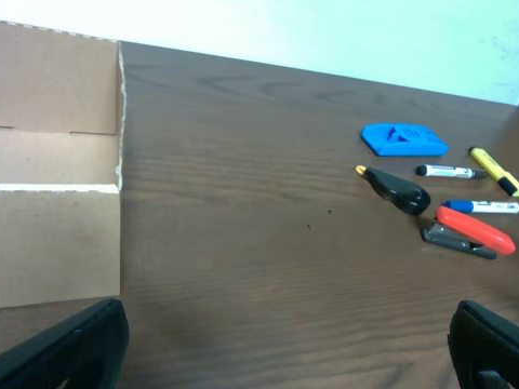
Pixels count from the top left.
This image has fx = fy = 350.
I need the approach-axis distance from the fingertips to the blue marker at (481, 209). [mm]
Roughly 336 mm.
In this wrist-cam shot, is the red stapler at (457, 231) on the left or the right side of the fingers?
Right.
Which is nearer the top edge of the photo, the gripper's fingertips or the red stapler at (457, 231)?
The red stapler at (457, 231).
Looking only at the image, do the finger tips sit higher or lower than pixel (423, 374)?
Higher.
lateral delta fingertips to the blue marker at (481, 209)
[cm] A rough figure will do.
26 cm to the right.
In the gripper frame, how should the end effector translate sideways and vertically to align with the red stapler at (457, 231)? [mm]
187 mm to the right; 130 mm down.
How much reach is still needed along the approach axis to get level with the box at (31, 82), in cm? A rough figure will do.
Roughly 24 cm.
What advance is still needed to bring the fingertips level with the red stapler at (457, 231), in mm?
Roughly 253 mm.
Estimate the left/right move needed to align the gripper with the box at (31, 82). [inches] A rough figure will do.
9 in to the left.
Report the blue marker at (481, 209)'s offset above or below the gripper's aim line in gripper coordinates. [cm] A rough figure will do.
15 cm down.
